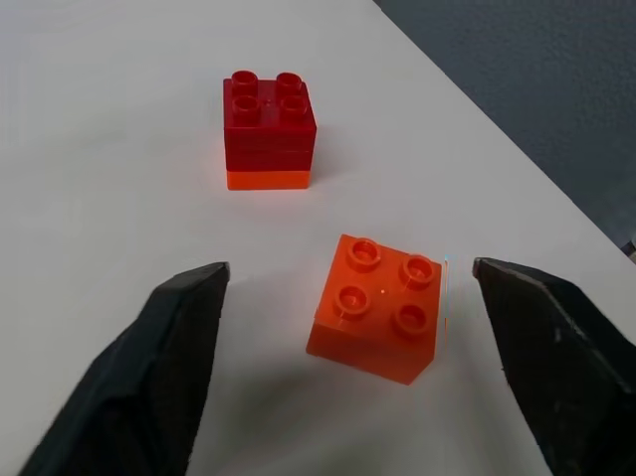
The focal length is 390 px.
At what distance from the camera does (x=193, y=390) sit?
74 mm

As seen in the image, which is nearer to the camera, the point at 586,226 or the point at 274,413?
the point at 274,413

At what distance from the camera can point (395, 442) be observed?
104mm

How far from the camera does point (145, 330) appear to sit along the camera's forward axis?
0.07 meters

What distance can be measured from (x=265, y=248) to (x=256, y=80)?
64mm

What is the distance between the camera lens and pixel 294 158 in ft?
0.49

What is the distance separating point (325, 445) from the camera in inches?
3.98

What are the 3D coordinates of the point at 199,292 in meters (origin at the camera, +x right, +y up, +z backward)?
(-0.024, -0.011, -0.079)

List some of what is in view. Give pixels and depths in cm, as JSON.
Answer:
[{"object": "orange four-stud block", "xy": [377, 309], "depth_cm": 10.4}]

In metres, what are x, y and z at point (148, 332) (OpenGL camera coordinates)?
(-0.028, -0.016, -0.065)

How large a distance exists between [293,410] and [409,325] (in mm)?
39

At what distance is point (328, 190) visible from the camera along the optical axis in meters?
0.17

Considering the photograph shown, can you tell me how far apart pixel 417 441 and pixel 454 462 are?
10 mm

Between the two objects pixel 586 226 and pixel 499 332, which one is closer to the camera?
pixel 499 332

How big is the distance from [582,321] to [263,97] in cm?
12.5

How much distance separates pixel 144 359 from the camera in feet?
0.20

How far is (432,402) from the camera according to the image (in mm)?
113
